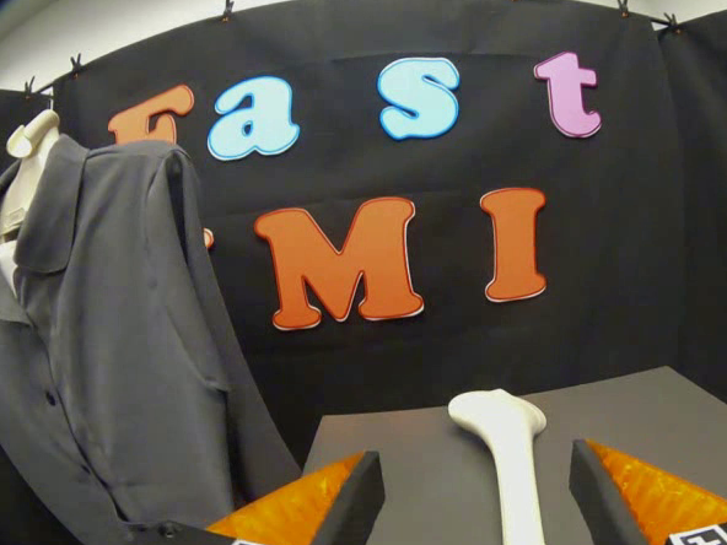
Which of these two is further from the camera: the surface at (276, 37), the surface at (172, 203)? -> The surface at (276, 37).
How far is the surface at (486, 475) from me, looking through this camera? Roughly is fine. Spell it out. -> Three hundred fifty-two millimetres.
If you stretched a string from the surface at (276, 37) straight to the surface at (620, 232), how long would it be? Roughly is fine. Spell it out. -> One thousand one hundred fifty-eight millimetres.
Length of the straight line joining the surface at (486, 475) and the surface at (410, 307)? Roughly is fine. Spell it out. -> Six hundred twenty-four millimetres.
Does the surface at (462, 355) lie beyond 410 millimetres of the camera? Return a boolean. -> True
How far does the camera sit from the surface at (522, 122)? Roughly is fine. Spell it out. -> Eight hundred ninety-nine millimetres.
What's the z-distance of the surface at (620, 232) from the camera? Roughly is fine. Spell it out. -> Nine hundred forty-seven millimetres.
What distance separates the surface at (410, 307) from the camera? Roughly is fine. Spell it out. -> Nine hundred fifty-eight millimetres.
